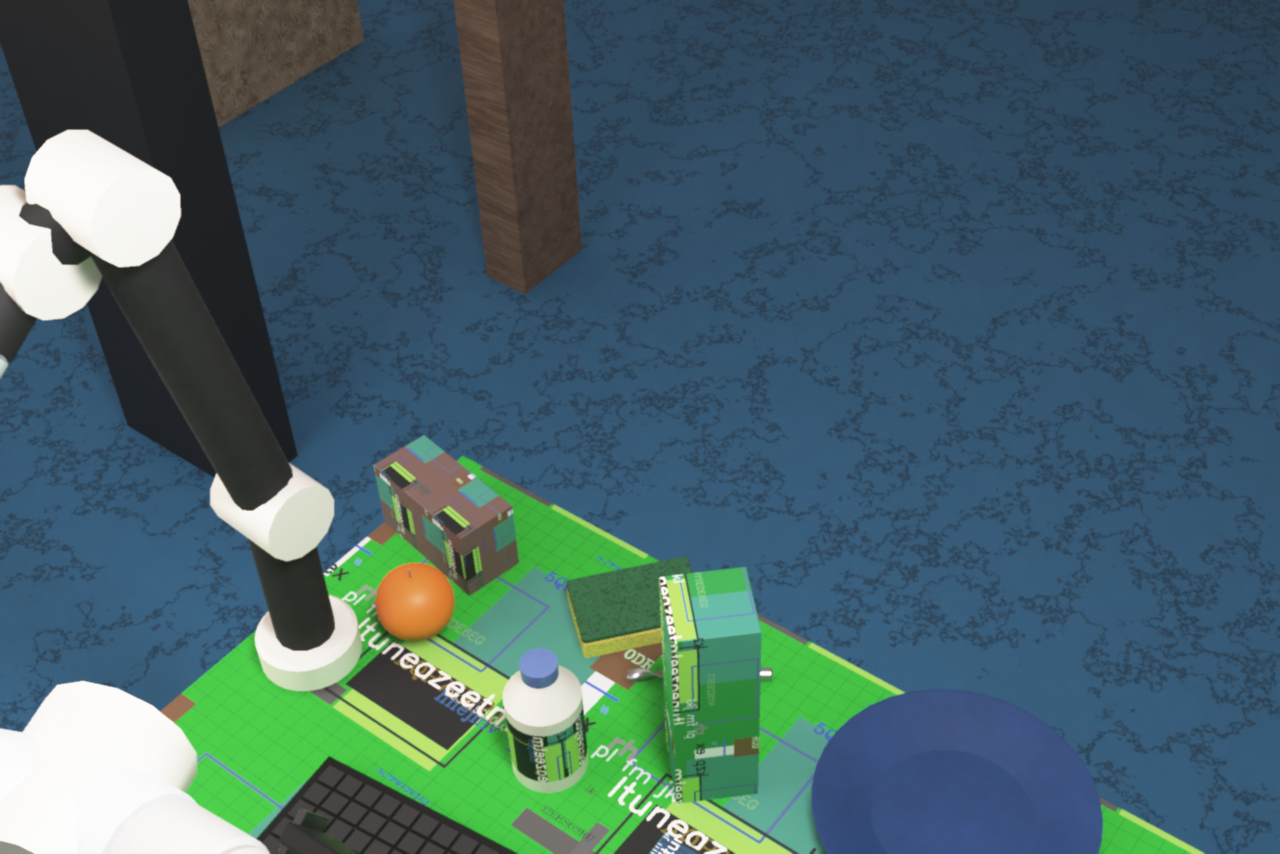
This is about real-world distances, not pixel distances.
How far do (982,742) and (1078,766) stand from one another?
79 mm

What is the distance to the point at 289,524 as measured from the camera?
4.288ft

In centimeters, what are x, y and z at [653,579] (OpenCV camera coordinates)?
(1.2, 13.6, 148.0)

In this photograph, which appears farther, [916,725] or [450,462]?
[450,462]

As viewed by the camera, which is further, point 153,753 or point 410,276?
point 410,276

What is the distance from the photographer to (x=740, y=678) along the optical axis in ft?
4.060

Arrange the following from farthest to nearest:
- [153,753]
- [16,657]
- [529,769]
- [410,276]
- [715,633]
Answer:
[410,276], [16,657], [529,769], [715,633], [153,753]

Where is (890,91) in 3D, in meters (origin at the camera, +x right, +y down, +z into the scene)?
(0.527, -0.706, 3.487)

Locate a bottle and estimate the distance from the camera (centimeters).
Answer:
(545, 723), 128.9 centimeters

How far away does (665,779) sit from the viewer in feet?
4.443

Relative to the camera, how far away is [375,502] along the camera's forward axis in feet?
8.662

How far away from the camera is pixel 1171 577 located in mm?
2465

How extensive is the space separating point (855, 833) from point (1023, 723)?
0.573ft

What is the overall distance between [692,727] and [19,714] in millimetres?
1431

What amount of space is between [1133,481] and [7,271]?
6.432 ft

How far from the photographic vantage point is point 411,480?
1.512 metres

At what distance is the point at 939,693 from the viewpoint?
1.381 metres

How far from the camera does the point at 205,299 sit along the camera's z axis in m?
2.407
